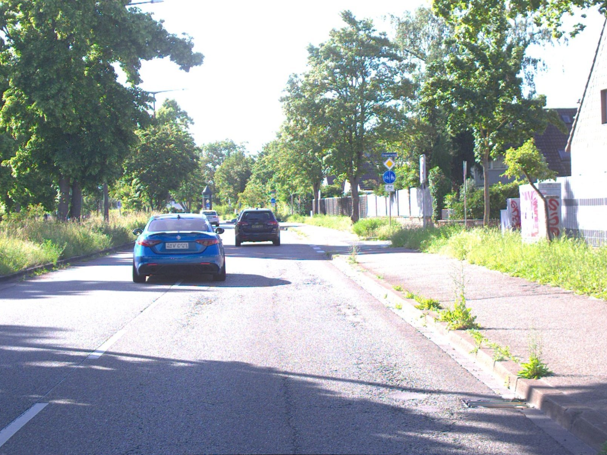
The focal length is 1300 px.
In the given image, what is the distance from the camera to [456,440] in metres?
8.71

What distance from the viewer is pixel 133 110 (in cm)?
4961

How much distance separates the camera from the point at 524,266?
24.1m

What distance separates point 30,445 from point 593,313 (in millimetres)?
8910

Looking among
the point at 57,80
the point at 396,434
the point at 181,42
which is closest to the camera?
the point at 396,434

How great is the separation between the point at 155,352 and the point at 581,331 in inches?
177

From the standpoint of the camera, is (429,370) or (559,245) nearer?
(429,370)

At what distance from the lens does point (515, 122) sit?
3210cm

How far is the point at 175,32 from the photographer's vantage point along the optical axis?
166 feet

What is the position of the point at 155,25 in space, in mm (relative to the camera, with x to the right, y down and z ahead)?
(-5688, -7744, 49991)

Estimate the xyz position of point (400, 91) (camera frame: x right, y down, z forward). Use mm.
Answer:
(5501, -7639, 73661)

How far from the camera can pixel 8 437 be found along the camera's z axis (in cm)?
869

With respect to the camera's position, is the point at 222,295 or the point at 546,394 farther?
the point at 222,295

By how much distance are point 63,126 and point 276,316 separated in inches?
1257

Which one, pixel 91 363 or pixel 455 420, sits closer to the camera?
pixel 455 420

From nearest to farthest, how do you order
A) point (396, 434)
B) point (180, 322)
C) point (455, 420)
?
point (396, 434) < point (455, 420) < point (180, 322)

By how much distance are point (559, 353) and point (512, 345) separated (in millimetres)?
1017

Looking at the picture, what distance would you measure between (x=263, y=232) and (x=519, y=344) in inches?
1451

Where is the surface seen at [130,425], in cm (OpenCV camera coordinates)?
(-121, 139, 912)

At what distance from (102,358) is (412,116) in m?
57.1

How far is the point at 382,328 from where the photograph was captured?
1627 cm

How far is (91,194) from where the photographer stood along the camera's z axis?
183 feet

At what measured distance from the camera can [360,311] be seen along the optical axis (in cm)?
1923
